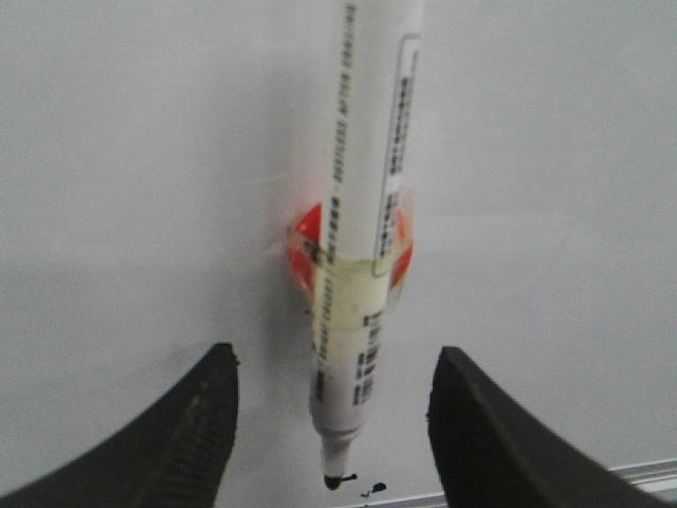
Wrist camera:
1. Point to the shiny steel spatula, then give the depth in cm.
The camera can't see the shiny steel spatula from here.
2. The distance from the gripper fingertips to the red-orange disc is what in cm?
The distance from the fingertips to the red-orange disc is 3 cm.
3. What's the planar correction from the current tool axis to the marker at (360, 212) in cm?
The end effector points straight at the marker at (360, 212) after shifting 0 cm to the right and 4 cm up.
